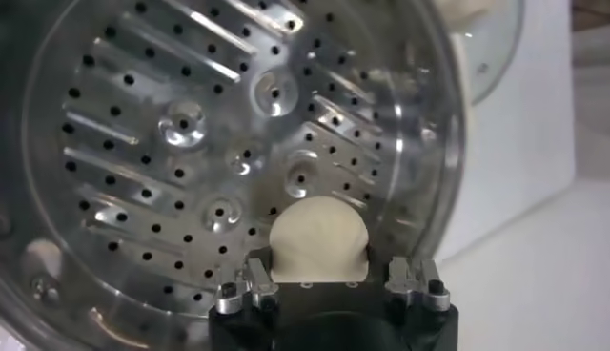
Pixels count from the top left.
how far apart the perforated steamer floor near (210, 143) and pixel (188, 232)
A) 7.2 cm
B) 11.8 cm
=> A)
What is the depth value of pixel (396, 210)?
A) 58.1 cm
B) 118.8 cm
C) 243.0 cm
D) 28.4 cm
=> D)
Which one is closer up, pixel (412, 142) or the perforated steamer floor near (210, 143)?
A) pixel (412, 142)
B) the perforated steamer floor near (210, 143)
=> B)
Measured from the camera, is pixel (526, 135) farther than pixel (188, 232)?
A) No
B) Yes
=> B)
